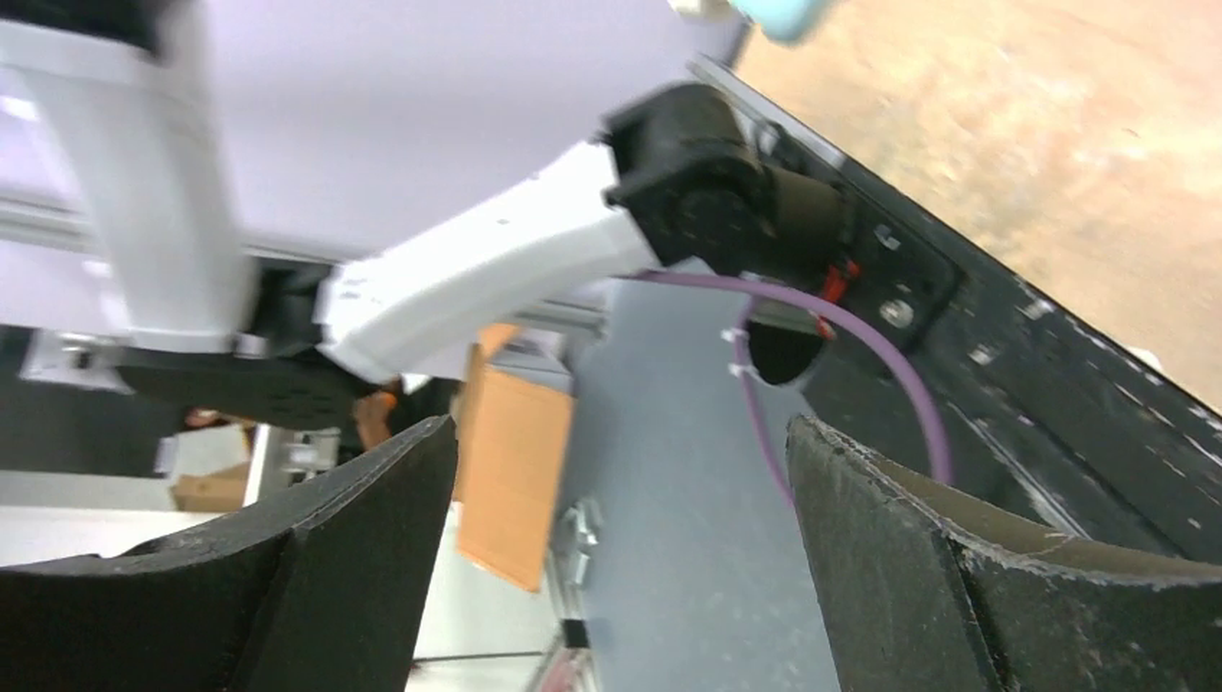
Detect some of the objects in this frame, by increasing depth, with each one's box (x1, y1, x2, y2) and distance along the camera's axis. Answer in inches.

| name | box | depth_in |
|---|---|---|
| cardboard box | [455, 324, 574, 593] | 27.4 |
| cardboard box | [171, 463, 249, 513] | 104.9 |

